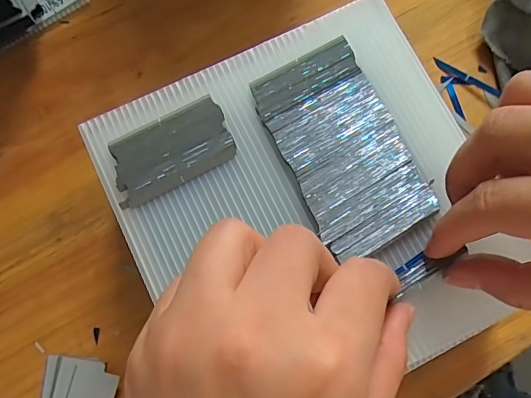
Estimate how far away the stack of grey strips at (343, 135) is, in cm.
21.0
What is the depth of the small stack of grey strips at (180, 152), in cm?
20.9
